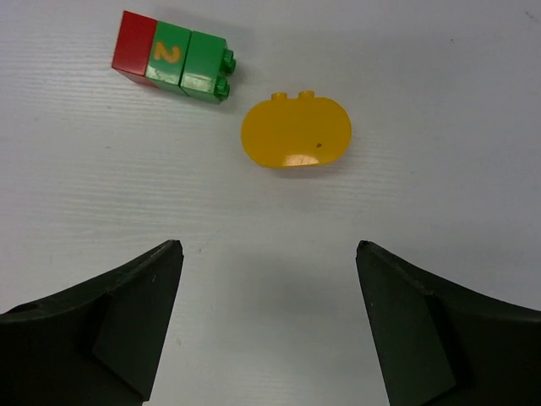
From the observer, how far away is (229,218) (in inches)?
8.77

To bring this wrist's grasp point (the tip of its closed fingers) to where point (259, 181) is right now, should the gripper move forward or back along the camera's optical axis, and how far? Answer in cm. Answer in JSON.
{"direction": "forward", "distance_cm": 7.1}

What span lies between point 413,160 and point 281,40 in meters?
0.12

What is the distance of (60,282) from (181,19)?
192 millimetres

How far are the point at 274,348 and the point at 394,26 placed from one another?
230 millimetres

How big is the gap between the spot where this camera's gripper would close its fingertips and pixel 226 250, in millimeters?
82

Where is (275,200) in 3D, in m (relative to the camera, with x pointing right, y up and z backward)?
(0.006, 0.001, -0.222)

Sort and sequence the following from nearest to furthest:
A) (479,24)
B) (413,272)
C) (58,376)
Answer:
(58,376), (413,272), (479,24)

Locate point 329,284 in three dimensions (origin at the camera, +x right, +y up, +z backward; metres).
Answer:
(0.043, -0.057, -0.230)

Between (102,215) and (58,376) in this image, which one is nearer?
(58,376)

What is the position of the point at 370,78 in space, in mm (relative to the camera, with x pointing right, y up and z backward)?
(67, 80, -215)

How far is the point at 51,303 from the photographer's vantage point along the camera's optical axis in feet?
0.26

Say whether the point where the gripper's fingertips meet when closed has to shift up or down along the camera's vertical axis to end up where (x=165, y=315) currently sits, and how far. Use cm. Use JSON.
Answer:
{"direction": "down", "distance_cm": 2.3}

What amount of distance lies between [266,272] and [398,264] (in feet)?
0.42

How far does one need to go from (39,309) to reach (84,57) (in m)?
0.19

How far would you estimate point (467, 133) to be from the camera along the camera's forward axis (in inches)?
8.67

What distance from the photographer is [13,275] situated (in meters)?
0.22

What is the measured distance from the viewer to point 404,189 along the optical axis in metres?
0.22

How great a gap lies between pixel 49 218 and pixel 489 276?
1.001ft

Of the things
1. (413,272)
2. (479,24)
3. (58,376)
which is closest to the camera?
(58,376)

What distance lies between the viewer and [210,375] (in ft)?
0.77

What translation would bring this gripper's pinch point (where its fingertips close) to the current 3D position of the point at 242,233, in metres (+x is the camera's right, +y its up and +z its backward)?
(-0.017, 0.000, -0.075)

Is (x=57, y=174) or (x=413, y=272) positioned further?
(x=57, y=174)

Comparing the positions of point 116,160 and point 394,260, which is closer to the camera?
point 394,260

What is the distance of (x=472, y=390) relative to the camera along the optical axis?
6.7 cm

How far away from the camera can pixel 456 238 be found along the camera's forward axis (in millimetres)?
228

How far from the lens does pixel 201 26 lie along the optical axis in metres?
0.21
